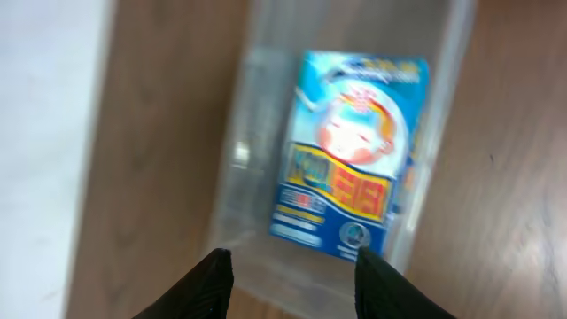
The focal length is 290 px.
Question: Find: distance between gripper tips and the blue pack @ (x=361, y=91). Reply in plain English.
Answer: The Euclidean distance from the gripper fingertips to the blue pack is 182 millimeters.

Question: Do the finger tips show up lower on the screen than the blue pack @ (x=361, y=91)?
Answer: Yes.

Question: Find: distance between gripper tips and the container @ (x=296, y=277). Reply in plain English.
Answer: The Euclidean distance from the gripper fingertips to the container is 219 millimeters.

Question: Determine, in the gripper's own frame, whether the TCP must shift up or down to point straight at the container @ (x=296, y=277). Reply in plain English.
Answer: In the tool frame, pointing straight at the container @ (x=296, y=277) requires the gripper to move down.

